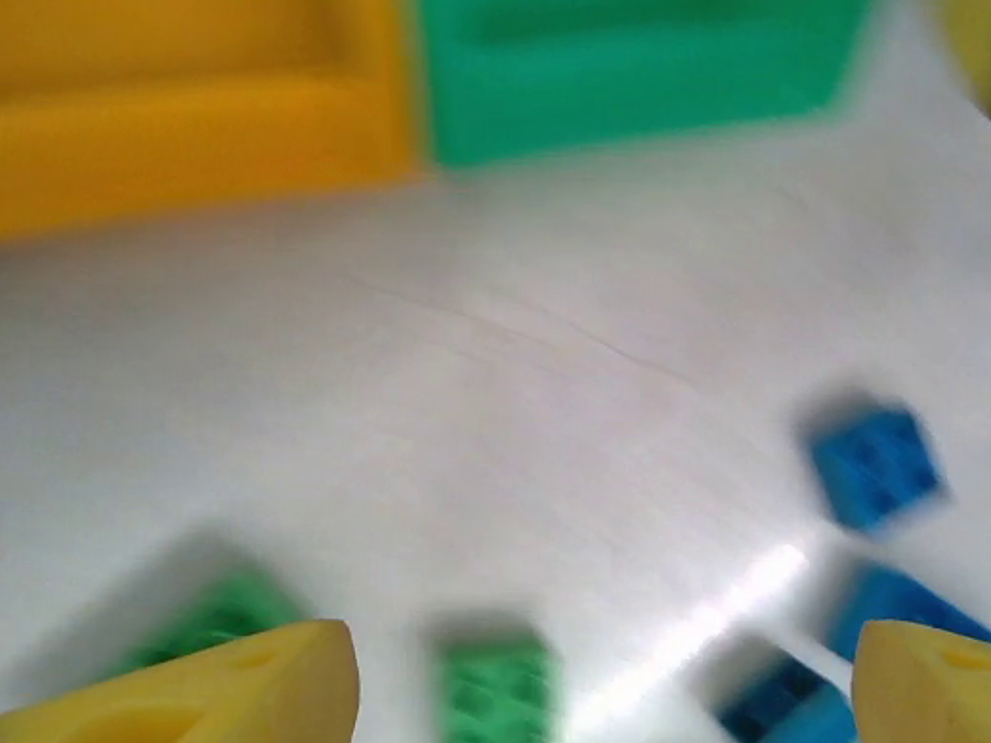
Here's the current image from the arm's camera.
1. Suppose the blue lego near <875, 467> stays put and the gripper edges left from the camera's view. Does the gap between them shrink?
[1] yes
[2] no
[2]
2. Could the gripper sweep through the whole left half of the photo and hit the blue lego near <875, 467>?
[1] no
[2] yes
[1]
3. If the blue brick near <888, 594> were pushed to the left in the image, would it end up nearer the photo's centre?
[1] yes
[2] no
[1]
